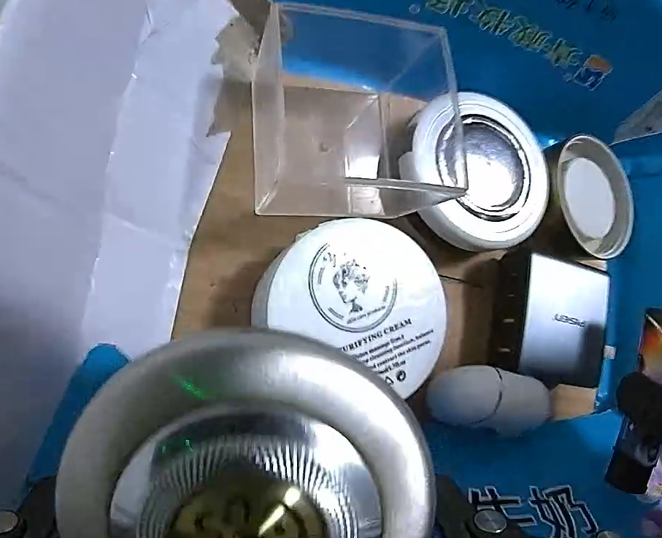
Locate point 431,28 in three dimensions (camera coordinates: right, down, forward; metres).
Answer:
(0.047, -0.102, 0.170)

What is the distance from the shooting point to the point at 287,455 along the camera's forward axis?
0.233 ft

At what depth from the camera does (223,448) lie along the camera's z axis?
0.069 meters

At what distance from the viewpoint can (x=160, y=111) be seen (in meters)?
0.150

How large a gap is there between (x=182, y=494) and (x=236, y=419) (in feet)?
0.054

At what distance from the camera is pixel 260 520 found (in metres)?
0.068

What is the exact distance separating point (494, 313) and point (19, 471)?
20.8cm

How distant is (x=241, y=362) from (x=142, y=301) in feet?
0.326

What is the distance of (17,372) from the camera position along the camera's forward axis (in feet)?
0.310

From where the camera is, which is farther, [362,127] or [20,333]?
[362,127]

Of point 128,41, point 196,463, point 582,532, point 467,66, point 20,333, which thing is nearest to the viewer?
point 196,463

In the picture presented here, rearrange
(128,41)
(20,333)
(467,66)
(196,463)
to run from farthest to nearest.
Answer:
1. (467,66)
2. (128,41)
3. (20,333)
4. (196,463)

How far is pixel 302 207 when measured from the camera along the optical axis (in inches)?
6.81

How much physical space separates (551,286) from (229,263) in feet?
0.467

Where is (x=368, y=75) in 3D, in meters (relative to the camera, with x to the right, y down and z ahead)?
(0.021, -0.091, 0.199)

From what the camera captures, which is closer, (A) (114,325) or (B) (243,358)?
(B) (243,358)

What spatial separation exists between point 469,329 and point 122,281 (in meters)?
0.156

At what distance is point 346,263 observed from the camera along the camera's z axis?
15.0 cm

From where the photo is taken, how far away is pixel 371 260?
0.153m

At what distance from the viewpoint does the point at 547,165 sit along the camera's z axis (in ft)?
0.659

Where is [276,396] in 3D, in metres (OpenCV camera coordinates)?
(-0.009, 0.022, 0.074)

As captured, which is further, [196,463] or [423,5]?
[423,5]
